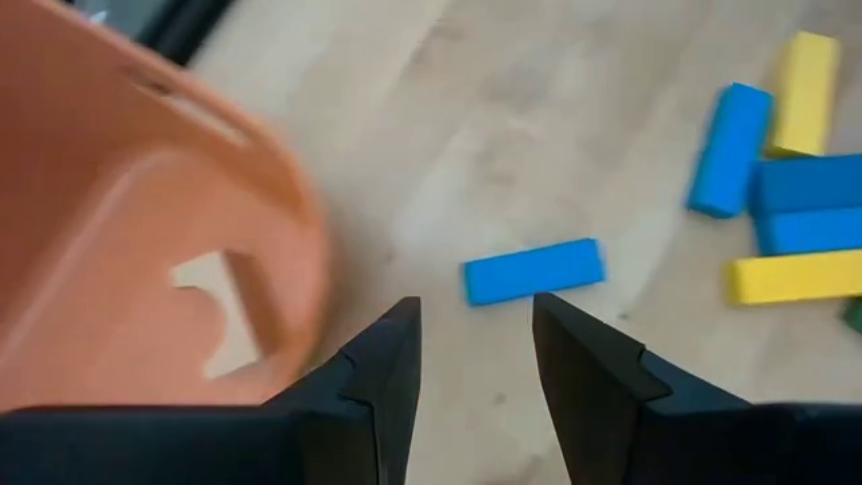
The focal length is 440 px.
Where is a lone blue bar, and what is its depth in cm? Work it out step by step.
Position in the image: (534, 271)
Edge pixels: (465, 285), (602, 258)
Size in the image = √((602 − 465)² + (285 − 258)²) = 140 px
Actual size ≈ 7.6 cm
Distance from the camera = focal length × actual size / size in the image = 440 × 7.6 / 140 = 23.9 cm
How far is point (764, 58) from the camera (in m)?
0.265
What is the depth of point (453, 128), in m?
0.259
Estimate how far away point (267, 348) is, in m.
0.227
